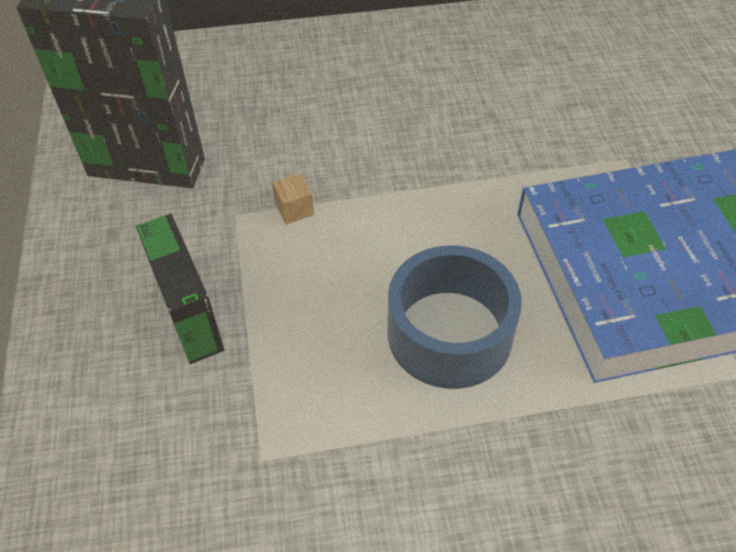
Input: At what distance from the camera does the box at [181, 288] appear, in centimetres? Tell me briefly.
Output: The estimated depth of the box at [181, 288] from the camera is 53.4 cm.
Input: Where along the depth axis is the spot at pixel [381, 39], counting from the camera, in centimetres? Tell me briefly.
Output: The camera is separated from the spot at pixel [381, 39] by 81.1 cm.
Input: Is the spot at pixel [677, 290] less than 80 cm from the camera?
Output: Yes
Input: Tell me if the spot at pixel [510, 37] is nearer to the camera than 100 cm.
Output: Yes
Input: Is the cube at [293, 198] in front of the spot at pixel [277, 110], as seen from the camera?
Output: Yes
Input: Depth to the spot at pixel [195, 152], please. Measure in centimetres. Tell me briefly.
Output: Seen from the camera, the spot at pixel [195, 152] lies at a depth of 67.9 cm.
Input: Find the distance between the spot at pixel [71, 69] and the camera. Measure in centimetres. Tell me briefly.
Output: From the lens, the spot at pixel [71, 69] is about 59.8 cm away.
